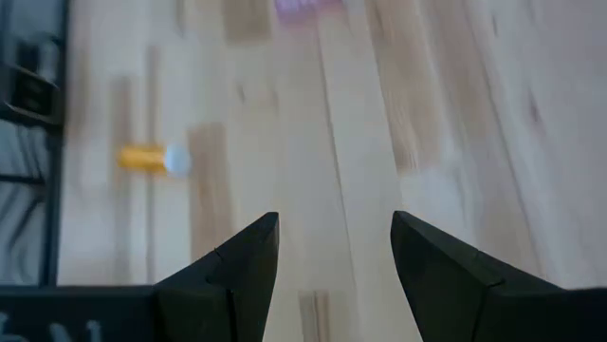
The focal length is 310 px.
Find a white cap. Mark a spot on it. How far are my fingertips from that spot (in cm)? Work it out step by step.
Where the fingertips would meet: at (337, 224), depth ≈ 10.9 cm
White cap: at (177, 160), depth ≈ 26.0 cm
Ahead = object depth − fingertip depth = 26.0 − 10.9 = 15.1 cm
Right of the fingertips ≈ -12.1 cm
Down from the fingertips ≈ -2.9 cm
Straight-line distance = √(ahead² + right² + down²) = √(15.1² + (-12.1)² + (-2.9)²) = 19.6 cm
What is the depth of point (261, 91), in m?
0.27
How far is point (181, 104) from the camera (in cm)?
29.2
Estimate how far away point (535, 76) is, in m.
0.22
